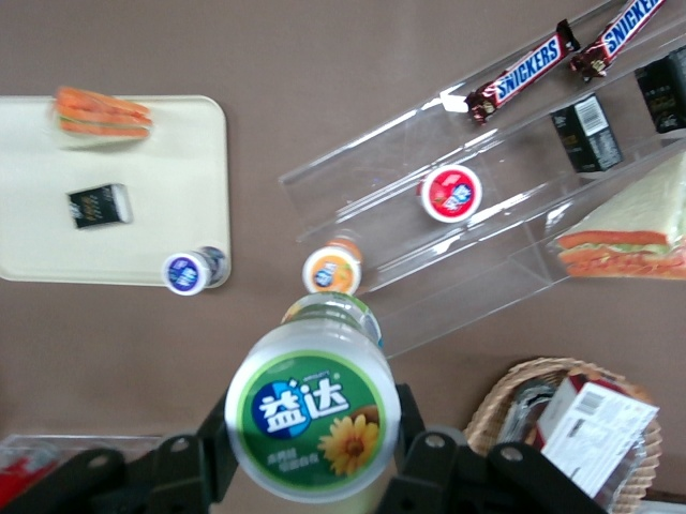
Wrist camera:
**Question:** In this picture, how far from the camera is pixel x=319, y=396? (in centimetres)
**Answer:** 12.6 centimetres.

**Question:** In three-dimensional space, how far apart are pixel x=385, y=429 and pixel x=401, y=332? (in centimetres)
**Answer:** 46.6 centimetres.

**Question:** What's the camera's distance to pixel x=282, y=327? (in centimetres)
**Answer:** 14.3 centimetres.

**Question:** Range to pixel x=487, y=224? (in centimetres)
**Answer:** 55.4 centimetres.

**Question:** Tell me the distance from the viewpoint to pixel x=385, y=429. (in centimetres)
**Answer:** 12.7 centimetres.

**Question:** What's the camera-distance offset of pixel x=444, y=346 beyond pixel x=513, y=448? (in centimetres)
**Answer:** 48.9 centimetres.

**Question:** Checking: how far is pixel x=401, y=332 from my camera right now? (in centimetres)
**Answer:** 58.6 centimetres.

